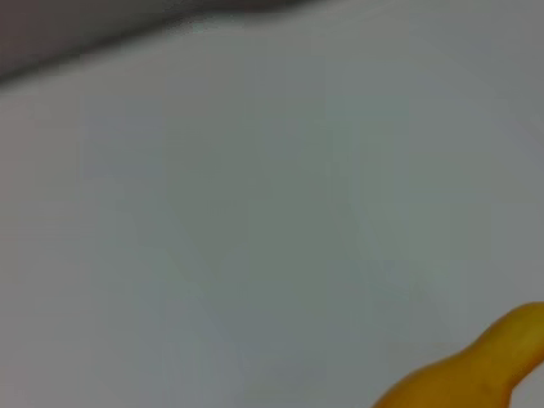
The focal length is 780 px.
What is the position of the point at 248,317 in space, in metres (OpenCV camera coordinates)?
(-0.010, 0.050, 0.342)

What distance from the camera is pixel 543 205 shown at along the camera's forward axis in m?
0.354

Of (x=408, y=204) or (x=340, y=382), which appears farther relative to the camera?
(x=408, y=204)

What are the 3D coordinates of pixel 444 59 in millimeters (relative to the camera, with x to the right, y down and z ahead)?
(92, -77, 434)

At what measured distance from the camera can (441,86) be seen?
16.51 inches

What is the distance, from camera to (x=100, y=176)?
0.398m

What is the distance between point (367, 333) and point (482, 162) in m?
0.108

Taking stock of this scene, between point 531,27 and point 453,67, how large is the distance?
0.161 ft

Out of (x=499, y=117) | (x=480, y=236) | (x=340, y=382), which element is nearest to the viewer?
(x=340, y=382)

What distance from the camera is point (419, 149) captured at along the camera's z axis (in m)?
0.392

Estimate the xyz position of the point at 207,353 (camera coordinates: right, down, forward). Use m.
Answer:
(-0.027, 0.064, 0.331)

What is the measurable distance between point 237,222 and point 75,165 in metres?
0.094

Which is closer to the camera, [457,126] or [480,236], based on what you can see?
[480,236]

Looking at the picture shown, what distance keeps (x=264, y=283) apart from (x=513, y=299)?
106mm

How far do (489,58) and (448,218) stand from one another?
11.3 centimetres

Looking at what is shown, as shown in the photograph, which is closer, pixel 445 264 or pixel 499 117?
pixel 445 264

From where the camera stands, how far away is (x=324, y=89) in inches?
17.09

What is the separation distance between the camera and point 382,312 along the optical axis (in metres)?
0.331

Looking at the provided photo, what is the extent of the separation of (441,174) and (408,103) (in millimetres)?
54

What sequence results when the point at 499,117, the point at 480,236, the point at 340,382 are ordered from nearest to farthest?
the point at 340,382 → the point at 480,236 → the point at 499,117

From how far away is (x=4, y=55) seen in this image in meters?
0.476

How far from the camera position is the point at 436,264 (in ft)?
1.126

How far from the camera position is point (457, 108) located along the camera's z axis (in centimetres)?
40.6
